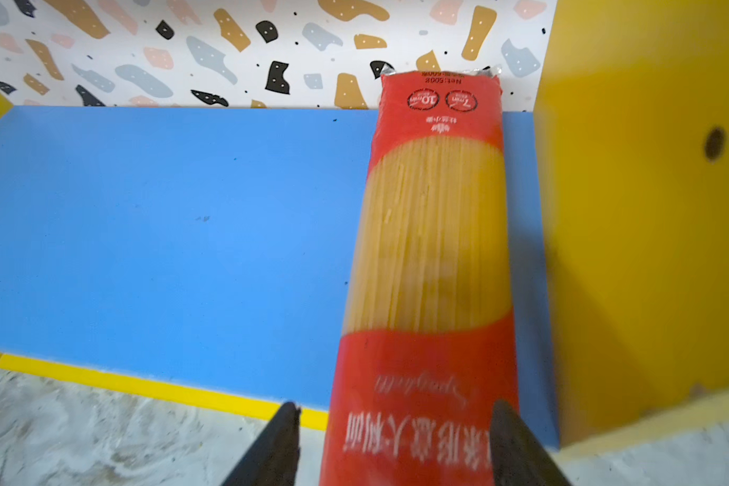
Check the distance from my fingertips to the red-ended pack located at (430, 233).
~9.8 centimetres.
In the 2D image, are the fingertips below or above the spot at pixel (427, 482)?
Above.
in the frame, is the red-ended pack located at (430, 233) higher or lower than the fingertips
Higher.
